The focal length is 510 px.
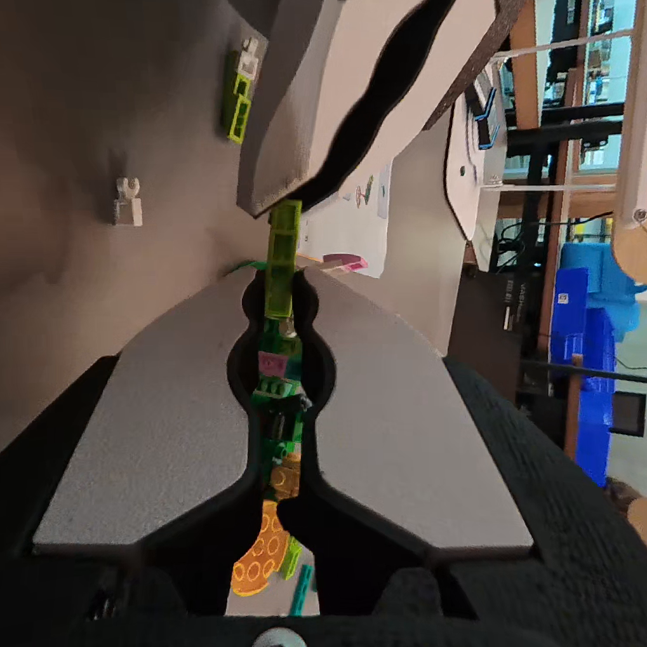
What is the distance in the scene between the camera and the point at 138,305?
0.159 meters

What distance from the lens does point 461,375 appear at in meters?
0.094

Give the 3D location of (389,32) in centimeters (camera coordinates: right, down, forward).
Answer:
(1.6, -7.2, 12.5)

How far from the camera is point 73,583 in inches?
2.32

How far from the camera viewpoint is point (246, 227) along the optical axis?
0.209 meters

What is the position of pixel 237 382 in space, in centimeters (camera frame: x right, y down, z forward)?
(-1.6, 1.0, 9.0)

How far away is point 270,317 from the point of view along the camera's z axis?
0.143 meters

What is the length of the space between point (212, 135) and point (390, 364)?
129mm

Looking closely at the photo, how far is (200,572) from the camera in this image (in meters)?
0.072

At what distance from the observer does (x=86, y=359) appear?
0.143 meters

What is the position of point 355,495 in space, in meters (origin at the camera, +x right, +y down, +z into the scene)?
(0.004, 0.023, 0.072)

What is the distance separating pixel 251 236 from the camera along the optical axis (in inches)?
8.35

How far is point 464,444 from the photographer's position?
80 mm
